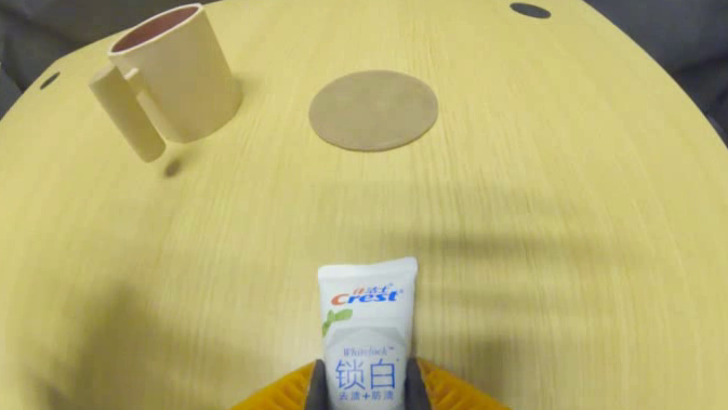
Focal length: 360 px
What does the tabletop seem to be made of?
It seems to be made of light wood or a wood-look laminate.
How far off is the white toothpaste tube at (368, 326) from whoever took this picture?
13.7 cm
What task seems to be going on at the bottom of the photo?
Gripping a toothpaste tube
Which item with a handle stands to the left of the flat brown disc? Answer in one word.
Mug
